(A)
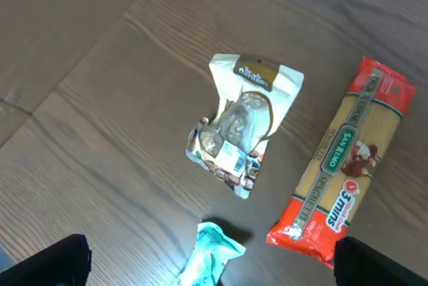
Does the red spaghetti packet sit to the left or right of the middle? right
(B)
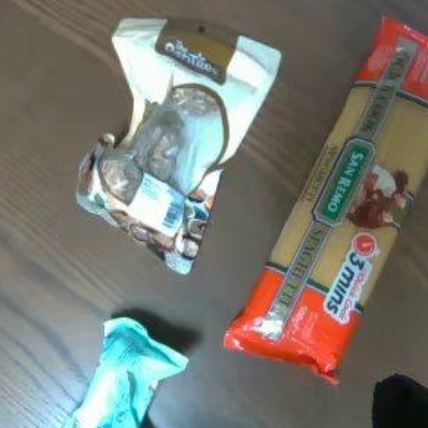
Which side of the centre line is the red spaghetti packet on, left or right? right
